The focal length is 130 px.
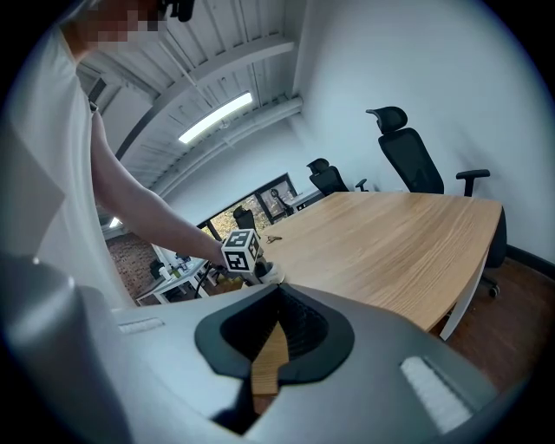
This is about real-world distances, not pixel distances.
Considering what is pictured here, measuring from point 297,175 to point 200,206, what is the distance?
2.56 metres

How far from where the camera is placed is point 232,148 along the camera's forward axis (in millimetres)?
2797

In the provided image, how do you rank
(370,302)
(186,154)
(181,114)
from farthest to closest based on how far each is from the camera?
(186,154) → (181,114) → (370,302)

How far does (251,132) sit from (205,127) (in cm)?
103.9

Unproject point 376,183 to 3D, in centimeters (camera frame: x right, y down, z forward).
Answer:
(128.5, -49.2, 144.8)

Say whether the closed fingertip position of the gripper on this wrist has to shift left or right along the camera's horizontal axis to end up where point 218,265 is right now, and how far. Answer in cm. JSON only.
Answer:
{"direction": "left", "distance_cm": 14.7}

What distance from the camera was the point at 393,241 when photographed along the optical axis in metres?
0.28

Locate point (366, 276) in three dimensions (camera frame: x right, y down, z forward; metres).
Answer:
(0.194, 0.122, 0.245)

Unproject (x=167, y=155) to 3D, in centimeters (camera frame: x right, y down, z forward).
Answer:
(-235.5, -139.4, 213.7)

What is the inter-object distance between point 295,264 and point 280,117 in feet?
9.08

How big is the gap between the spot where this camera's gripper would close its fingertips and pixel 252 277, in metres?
0.27

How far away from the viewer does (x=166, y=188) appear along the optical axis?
93.71 inches

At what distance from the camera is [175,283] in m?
1.15

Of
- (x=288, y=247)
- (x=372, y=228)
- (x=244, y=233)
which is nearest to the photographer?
(x=244, y=233)

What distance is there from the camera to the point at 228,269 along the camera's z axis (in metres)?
0.28

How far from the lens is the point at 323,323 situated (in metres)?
0.06

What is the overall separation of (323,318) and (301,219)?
34.26 inches

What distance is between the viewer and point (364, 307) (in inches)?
2.64

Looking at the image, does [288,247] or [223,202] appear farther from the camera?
[223,202]

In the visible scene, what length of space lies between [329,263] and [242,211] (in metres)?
1.87

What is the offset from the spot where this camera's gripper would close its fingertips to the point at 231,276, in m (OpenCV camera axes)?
(-0.111, 0.088, 0.204)

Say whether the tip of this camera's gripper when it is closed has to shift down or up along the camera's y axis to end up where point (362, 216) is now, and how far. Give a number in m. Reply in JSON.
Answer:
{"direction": "up", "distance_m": 0.073}

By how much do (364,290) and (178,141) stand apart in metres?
3.27

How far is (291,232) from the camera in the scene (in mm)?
755

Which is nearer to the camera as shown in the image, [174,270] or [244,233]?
[244,233]

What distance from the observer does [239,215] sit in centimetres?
210.4
